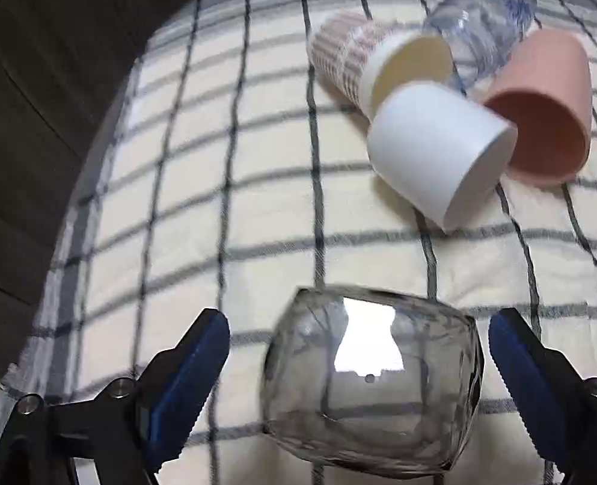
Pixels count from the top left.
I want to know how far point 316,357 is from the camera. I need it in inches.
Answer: about 3.9 inches
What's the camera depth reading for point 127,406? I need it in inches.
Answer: about 2.9 inches
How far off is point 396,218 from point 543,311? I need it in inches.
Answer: about 4.0 inches
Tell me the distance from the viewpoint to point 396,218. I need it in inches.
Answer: about 8.3 inches
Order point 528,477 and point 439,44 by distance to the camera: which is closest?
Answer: point 528,477
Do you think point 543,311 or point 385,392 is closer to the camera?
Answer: point 385,392
